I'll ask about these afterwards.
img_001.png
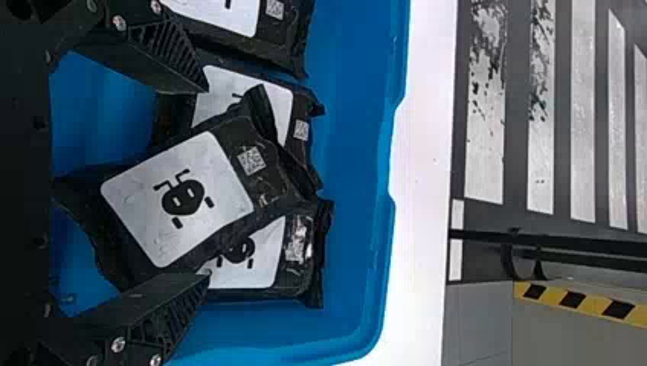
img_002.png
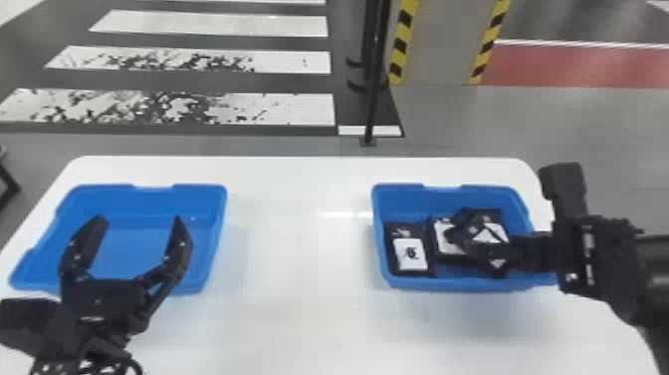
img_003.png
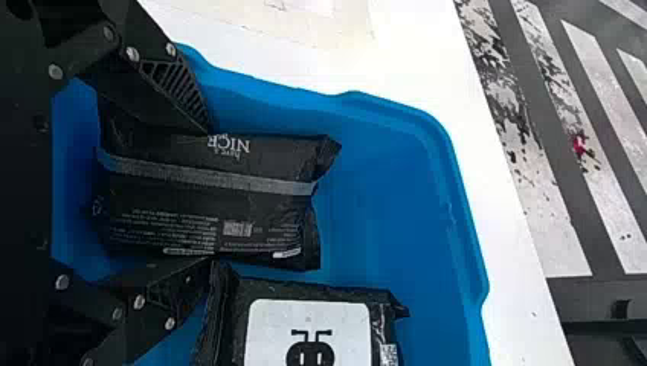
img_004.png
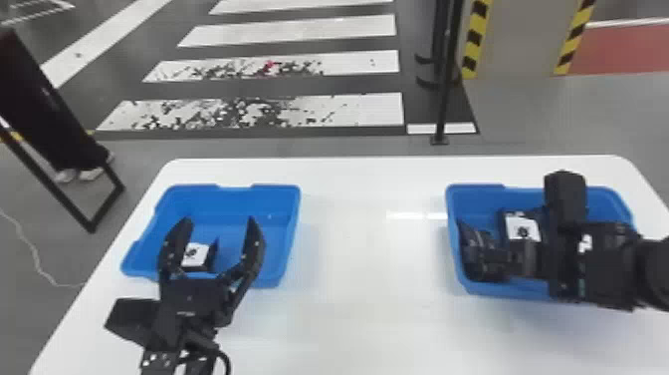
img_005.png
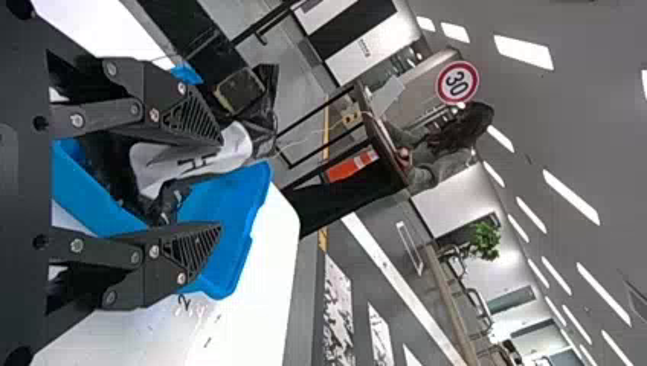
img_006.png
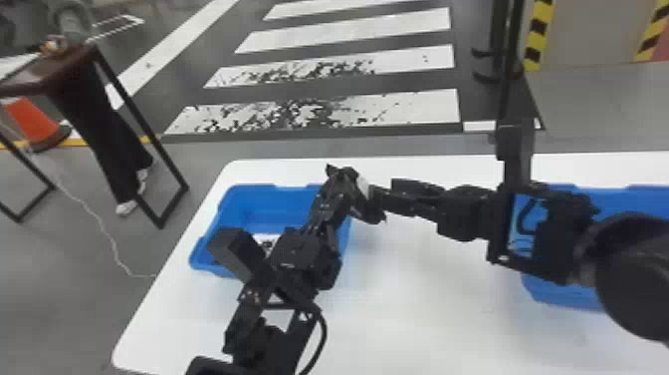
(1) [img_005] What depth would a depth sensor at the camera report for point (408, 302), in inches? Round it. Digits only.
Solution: 163
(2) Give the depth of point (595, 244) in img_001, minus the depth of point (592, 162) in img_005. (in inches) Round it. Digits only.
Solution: -94
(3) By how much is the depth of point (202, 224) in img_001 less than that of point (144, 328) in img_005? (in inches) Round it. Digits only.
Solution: 6
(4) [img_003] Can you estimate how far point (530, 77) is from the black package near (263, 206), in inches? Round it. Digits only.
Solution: 103
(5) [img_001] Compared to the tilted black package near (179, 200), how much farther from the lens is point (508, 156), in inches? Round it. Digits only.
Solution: 74
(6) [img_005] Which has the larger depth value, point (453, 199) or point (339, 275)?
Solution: point (453, 199)
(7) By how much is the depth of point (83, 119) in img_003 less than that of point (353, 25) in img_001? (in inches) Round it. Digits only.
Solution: 6
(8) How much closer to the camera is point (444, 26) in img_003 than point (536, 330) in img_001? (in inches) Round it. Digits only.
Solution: 57
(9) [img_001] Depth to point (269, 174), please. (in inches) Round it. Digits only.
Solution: 8
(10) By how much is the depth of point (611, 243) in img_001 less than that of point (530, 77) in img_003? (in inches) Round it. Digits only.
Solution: 46
